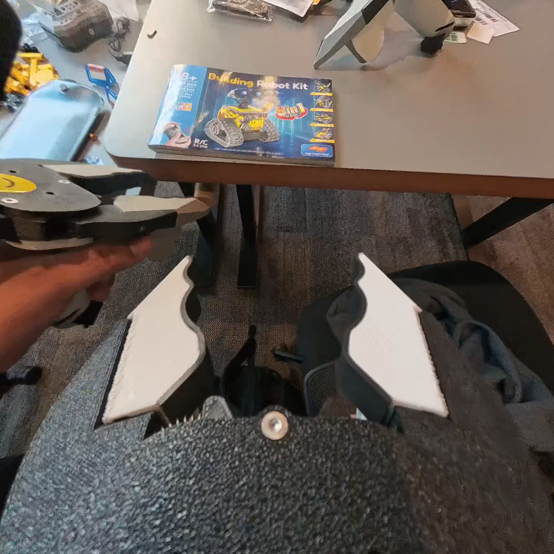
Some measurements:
For this photo, is the spot at pixel (456, 353) or the spot at pixel (188, 115) closer to the camera? Use a full sentence. In the depth comparison of the spot at pixel (456, 353) and the spot at pixel (188, 115), the closer one is the spot at pixel (456, 353).
How do the spot at pixel (168, 117) and the spot at pixel (417, 196) compare, which is closer to the camera? Use a full sentence. Of the spot at pixel (168, 117) and the spot at pixel (417, 196), nearest the camera position is the spot at pixel (168, 117).
By what amount is the spot at pixel (458, 338) deeper than the spot at pixel (376, 360)? Use a full sentence. The depth of the spot at pixel (458, 338) exceeds that of the spot at pixel (376, 360) by 276mm.
The spot at pixel (125, 9) is how far from the camera? Use a full sentence. From where the picture was taken, the spot at pixel (125, 9) is about 423mm away.
